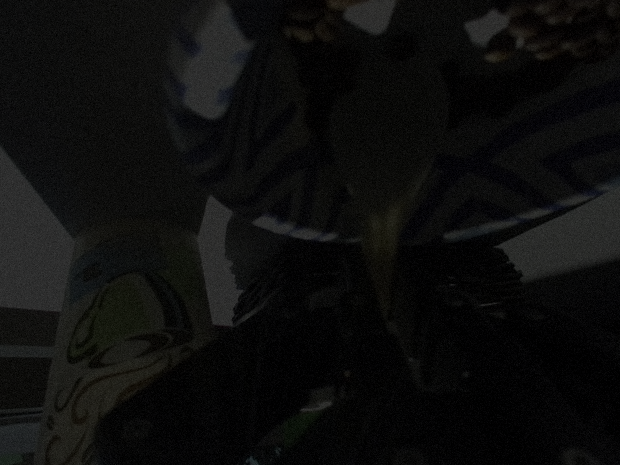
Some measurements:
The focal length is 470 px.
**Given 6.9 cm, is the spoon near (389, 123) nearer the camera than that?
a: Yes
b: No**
b

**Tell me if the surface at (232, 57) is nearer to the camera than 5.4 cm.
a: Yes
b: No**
b

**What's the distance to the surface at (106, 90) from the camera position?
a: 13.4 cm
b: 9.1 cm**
a

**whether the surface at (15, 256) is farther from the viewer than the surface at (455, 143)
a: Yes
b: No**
a

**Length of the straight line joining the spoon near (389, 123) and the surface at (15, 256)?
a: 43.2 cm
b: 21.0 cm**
b

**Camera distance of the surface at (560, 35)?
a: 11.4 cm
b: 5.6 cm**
a

